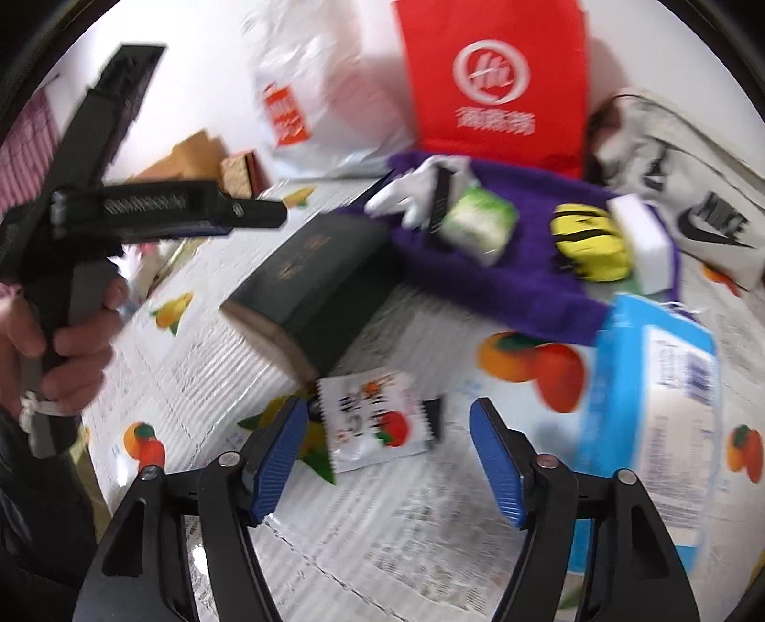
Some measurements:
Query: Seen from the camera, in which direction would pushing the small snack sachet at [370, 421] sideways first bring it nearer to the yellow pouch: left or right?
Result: right
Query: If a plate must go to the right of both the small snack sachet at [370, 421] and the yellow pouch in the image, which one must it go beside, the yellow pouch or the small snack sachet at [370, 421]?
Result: the yellow pouch
